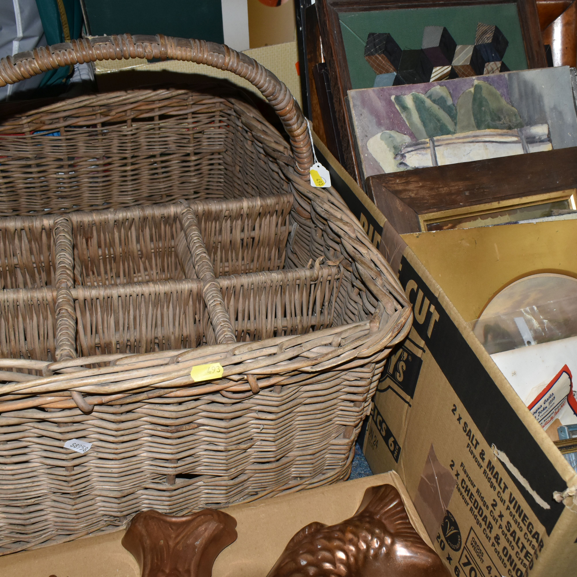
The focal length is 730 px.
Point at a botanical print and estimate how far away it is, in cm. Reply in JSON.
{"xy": [465, 118], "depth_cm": 98.3}
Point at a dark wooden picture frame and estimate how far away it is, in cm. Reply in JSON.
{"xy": [492, 186], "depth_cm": 92.1}
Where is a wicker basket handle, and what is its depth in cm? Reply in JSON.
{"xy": [91, 54], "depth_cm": 75.9}
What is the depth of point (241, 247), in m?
1.040
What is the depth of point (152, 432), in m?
0.731
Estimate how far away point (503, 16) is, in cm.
106.1
